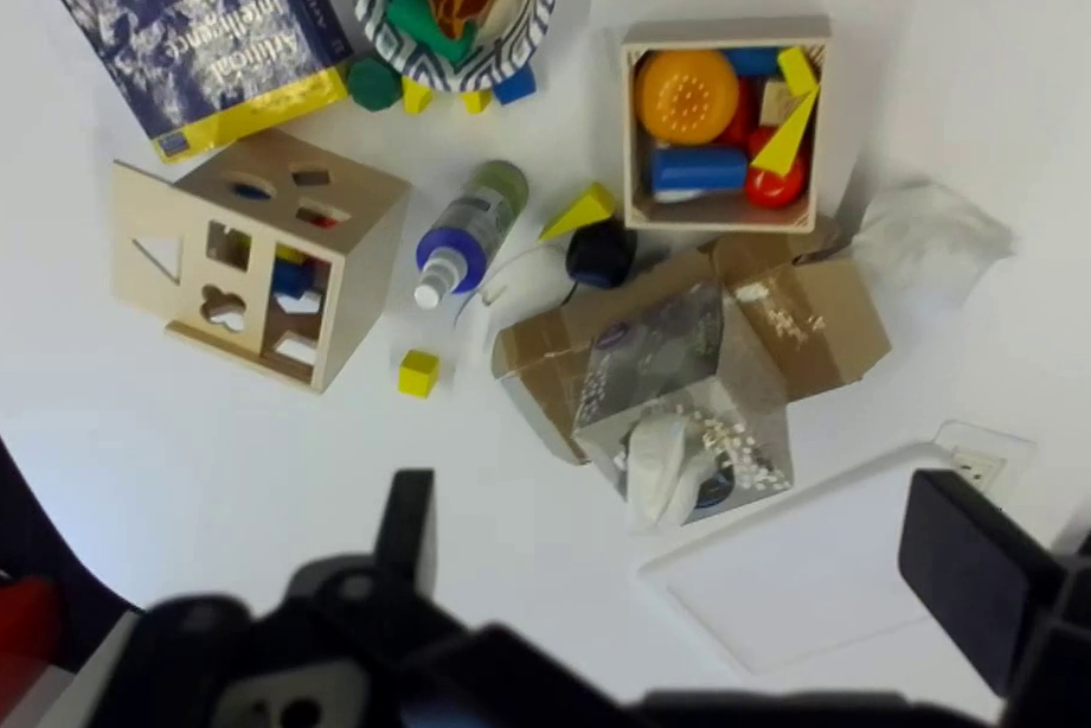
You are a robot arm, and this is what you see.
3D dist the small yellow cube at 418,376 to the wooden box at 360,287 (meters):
0.151
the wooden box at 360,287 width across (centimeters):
23.6
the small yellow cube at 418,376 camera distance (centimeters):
83.6
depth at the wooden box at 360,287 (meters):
0.706
